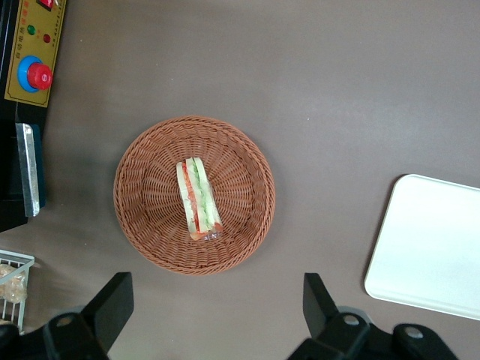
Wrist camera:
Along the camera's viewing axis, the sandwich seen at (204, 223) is 46.9 cm out.
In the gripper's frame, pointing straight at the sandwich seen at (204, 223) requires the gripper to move down.
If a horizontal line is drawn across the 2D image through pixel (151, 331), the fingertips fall above it.
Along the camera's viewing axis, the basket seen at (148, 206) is 57.5 cm out.
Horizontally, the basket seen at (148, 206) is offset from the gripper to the left.
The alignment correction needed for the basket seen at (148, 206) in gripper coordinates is 17.0 cm left and 6.1 cm down.
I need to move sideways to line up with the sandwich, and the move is 4.7 cm left.
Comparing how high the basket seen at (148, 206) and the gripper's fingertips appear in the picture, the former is higher.
